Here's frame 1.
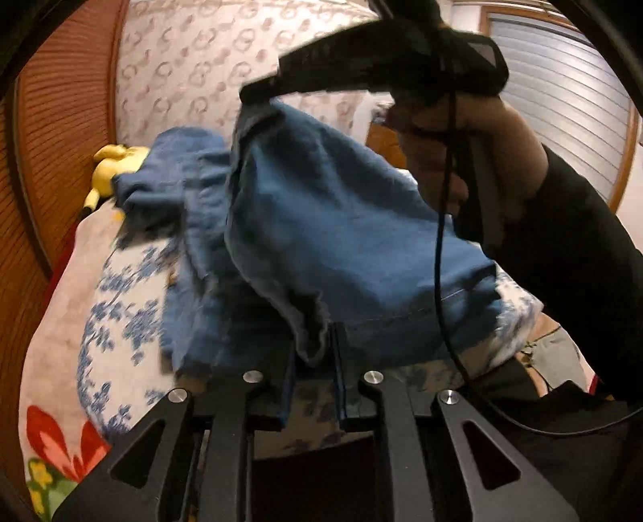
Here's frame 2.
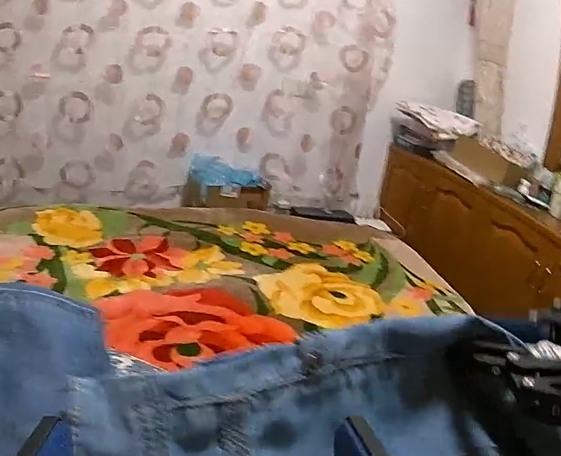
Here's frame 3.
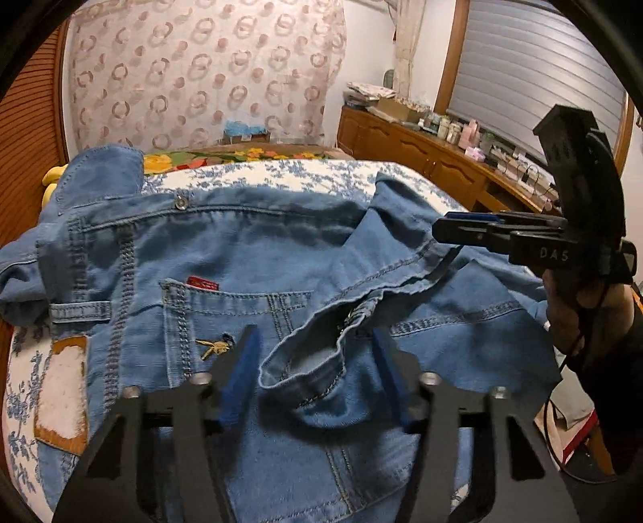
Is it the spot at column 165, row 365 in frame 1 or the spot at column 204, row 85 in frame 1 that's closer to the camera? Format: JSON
{"result": "spot at column 165, row 365 in frame 1"}
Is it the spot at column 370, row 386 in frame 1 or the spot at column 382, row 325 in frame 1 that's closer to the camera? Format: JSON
{"result": "spot at column 370, row 386 in frame 1"}
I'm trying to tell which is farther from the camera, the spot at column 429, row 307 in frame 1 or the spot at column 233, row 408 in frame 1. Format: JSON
{"result": "spot at column 429, row 307 in frame 1"}
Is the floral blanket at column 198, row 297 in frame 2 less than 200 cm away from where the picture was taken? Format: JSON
{"result": true}
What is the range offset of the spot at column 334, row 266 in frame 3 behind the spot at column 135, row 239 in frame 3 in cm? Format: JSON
{"result_cm": 4.6}
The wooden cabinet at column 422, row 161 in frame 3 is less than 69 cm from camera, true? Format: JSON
{"result": false}
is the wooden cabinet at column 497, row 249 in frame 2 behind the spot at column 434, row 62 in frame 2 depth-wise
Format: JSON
{"result": false}
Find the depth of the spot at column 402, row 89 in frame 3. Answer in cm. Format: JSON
{"result_cm": 156.2}
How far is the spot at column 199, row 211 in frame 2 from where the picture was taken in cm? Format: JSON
{"result_cm": 129.2}
